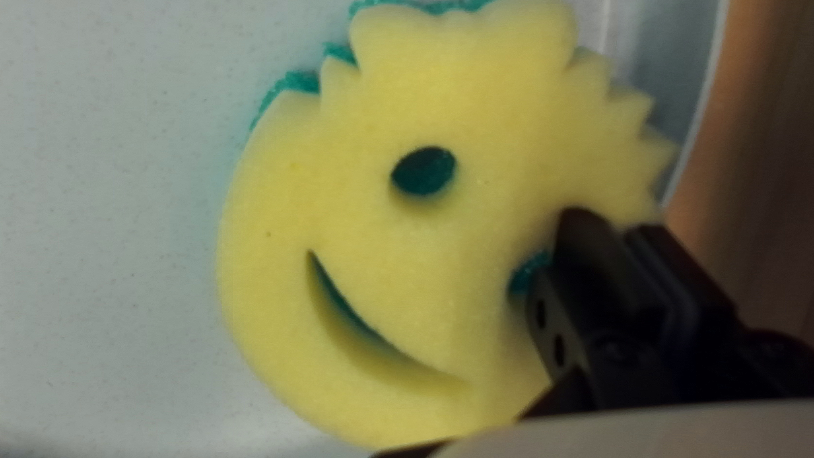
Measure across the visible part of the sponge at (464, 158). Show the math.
Actual size ≈ 10.4 cm
Endpoints: (298, 415), (565, 3)
Size in pixels = sqrt((565 - 298)^2 + (415 - 3)^2) = 491 px
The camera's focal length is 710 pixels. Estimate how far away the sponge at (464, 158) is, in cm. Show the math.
Depth = focal length * actual size / size in pixels = 710 * 10.4 / 491 = 15.0 cm
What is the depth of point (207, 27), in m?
0.164
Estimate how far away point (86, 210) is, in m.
0.177
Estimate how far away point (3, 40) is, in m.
0.158
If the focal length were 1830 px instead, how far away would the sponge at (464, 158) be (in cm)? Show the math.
Depth = focal length * actual size / size in pixels = 1830 * 10.4 / 491 = 38.8 cm
